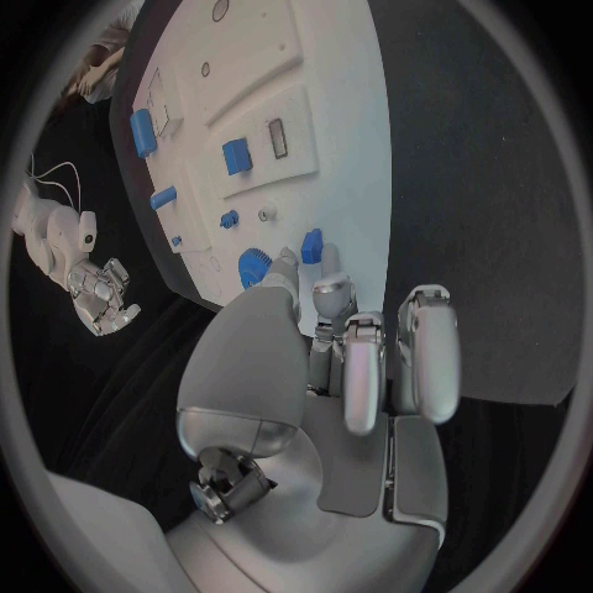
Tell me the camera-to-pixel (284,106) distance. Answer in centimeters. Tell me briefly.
It's about 9.5 cm away.
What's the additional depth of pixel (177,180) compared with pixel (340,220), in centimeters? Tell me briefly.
Around 4.7 cm deeper.
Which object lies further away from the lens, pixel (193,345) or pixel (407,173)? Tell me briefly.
I think pixel (193,345).
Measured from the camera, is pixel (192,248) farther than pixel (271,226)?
yes
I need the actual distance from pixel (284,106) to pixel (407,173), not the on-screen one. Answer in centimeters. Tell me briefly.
My estimate is 9.7 cm.
